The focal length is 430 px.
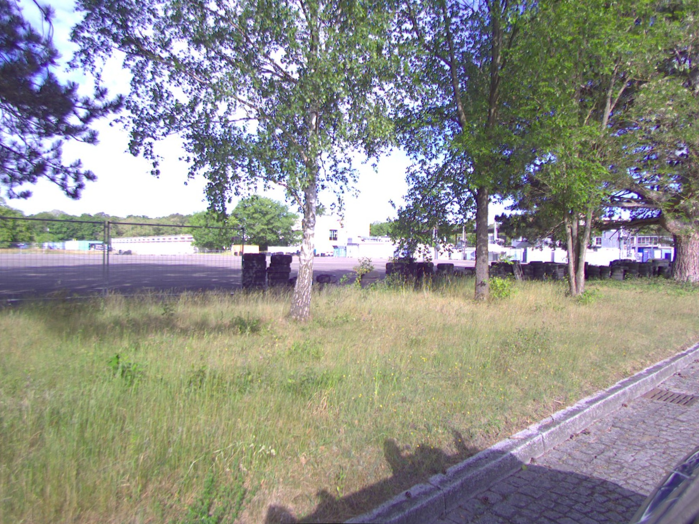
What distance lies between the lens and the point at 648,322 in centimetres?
834

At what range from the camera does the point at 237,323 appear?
22.5 feet

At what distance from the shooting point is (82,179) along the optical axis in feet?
27.0

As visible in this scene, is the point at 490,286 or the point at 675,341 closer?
the point at 675,341

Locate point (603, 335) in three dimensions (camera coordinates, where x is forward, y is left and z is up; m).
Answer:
(6.90, -3.96, -1.10)

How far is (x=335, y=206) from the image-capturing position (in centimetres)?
1001

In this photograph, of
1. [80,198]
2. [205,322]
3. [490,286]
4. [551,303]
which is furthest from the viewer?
[490,286]

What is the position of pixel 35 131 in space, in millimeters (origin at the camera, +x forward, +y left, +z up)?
(6724, 4998, 2005)

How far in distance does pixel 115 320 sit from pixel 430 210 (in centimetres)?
856

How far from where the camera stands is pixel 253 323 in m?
6.69

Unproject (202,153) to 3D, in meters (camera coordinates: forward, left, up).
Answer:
(8.39, 2.88, 2.06)

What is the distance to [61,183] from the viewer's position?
794 cm

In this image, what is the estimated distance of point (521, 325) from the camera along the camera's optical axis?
7.11 m

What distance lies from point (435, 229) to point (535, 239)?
21.8 ft

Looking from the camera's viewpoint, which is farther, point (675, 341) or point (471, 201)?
point (471, 201)

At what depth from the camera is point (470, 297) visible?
34.8 ft

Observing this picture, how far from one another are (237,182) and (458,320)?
5161mm

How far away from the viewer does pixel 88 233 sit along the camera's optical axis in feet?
34.3

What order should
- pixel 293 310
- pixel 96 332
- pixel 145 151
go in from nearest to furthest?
pixel 96 332 → pixel 293 310 → pixel 145 151

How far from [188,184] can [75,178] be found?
6.93 ft

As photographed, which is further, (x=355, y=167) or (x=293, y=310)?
(x=355, y=167)

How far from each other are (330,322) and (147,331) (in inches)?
108

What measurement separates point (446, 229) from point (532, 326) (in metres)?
4.71
